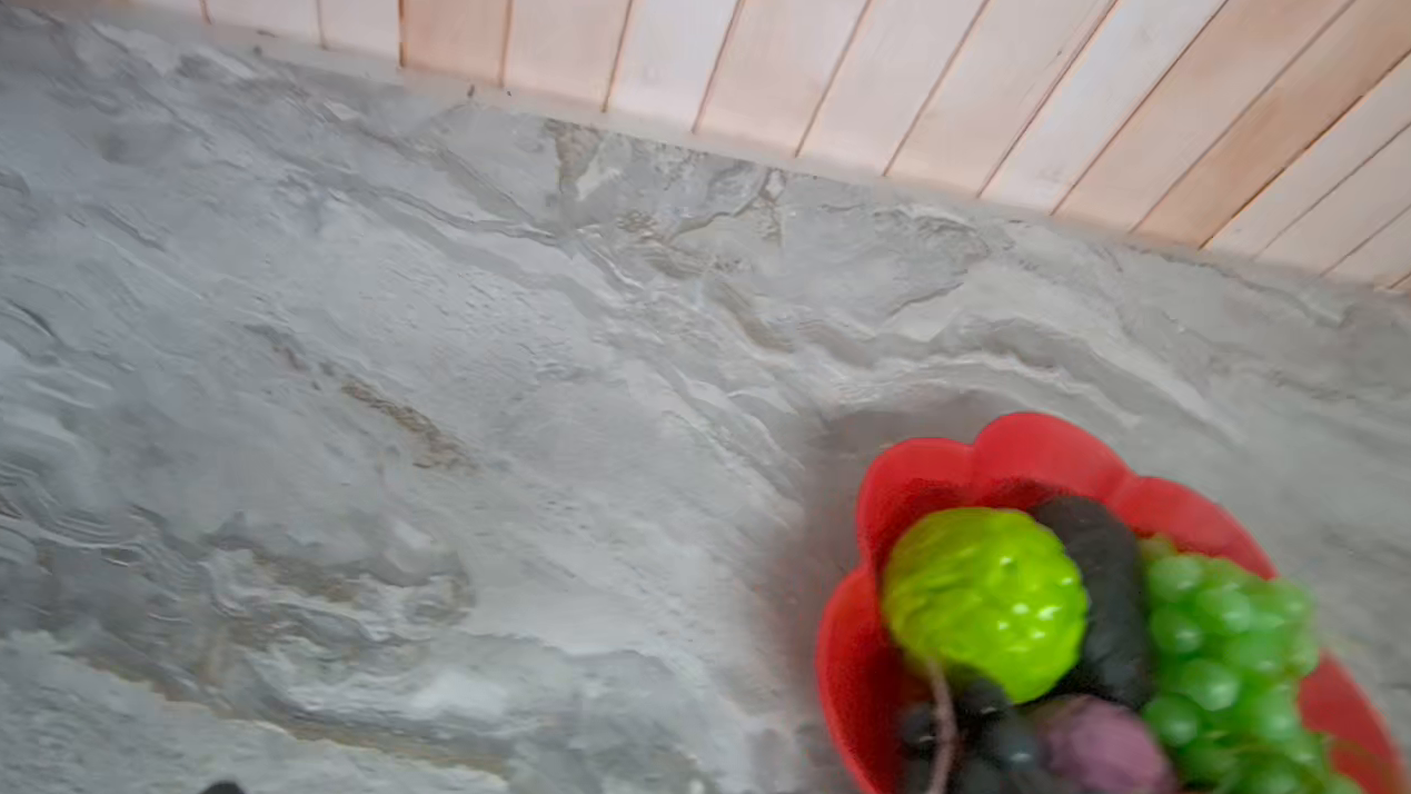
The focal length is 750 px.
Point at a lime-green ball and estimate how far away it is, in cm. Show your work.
Pixel: (981, 577)
Edges: (958, 669), (1020, 513)
Span in the image = √((1020 - 958)² + (669 - 513)²) = 168 px
True span ≈ 6.2 cm
Depth = focal length × true span / span in the image = 750 × 6.2 / 168 = 27.7 cm
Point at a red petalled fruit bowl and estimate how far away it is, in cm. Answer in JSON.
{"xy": [1033, 457], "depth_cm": 36.0}
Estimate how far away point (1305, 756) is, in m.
0.282
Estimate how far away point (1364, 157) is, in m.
0.533
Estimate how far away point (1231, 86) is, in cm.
49.6
